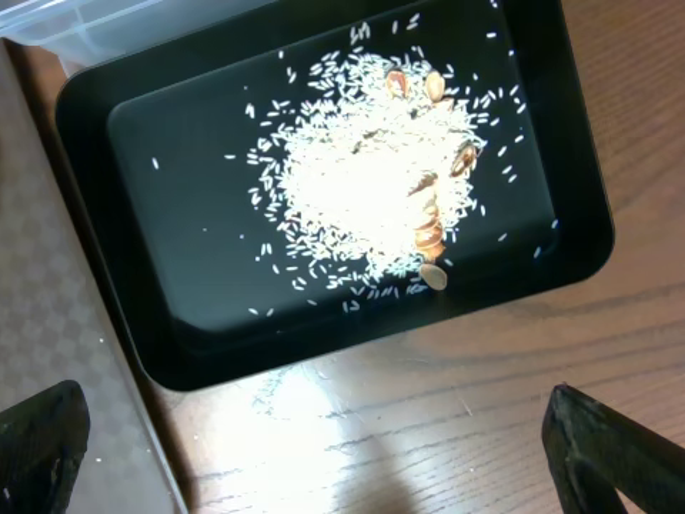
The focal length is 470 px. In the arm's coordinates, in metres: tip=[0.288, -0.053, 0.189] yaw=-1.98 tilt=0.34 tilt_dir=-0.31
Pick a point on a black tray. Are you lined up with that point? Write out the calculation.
Black tray: at (176, 230)
Going straight down, the gripper lands at: (321, 282)
Error right in the image ≈ -0.093 m
Error up in the image ≈ 0.032 m
Image right, in the arm's axes = (cos(yaw), sin(yaw)) = (cos(-1.98), sin(-1.98)) = (-0.398, -0.917)
Image up, in the arm's axes = (-sin(yaw), cos(yaw)) = (0.917, -0.398)
Move = error right × image right + error up × image up = -0.093 × (-0.398, -0.917) + 0.032 × (0.917, -0.398) = (0.066, 0.073) m
New position = tip + move = (0.288, -0.053) + (0.066, 0.073) = (0.354, 0.020) m
Length of the move = √(0.066² + 0.073²) = 0.098 m
Lined up (within 0.02 m)? 0.098 ≥ 0.02, so no
